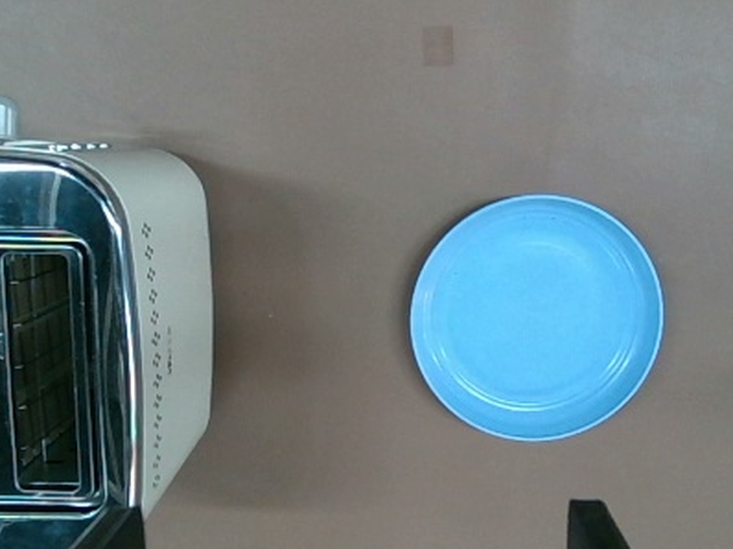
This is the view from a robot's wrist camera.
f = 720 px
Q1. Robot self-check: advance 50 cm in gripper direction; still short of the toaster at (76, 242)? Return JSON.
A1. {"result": false}

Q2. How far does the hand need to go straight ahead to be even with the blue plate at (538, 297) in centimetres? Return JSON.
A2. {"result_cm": 40.8}

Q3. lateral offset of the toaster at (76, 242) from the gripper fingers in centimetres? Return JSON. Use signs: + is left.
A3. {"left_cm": 16.8}

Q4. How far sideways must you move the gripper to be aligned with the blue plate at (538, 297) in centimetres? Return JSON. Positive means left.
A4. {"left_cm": -11.4}

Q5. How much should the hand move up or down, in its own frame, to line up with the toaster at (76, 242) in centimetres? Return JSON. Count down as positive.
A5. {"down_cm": -4.7}

